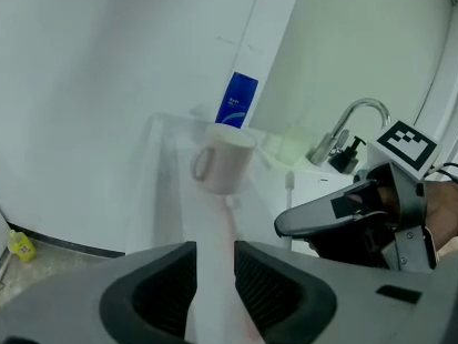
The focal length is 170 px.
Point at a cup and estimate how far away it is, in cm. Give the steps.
Location: (220, 164)
Opposite edges: (202, 149), (245, 169)
Size in the image = √((245 − 202)² + (169 − 149)²) = 47 px
Physical size ≈ 7.1 cm
Distance = focal length × physical size ÷ size in the image = 170 × 7.1 ÷ 47 = 25.7 cm
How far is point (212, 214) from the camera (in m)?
0.23
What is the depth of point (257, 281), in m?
0.08
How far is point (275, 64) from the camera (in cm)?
50.6
